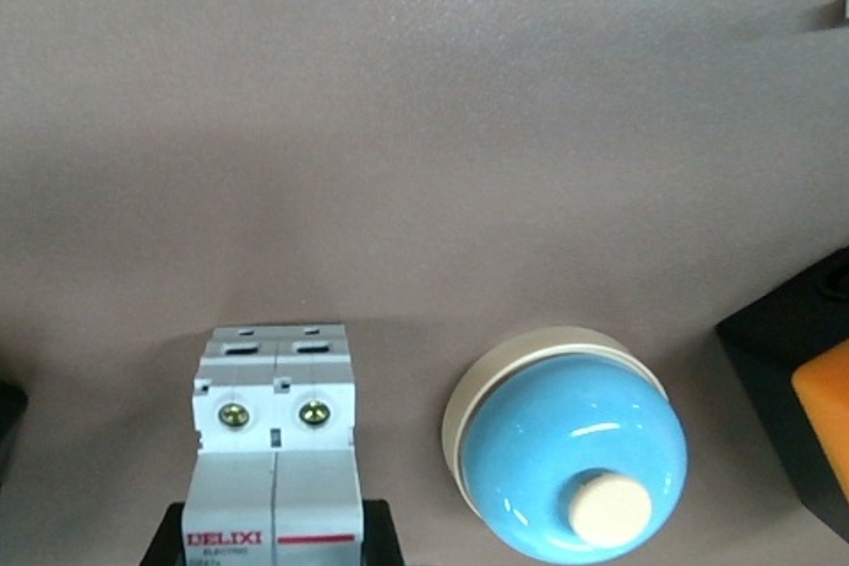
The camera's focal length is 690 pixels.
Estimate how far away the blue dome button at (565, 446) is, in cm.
17.8
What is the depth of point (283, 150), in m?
0.175
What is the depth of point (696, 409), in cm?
20.4
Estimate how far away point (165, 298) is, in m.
0.185
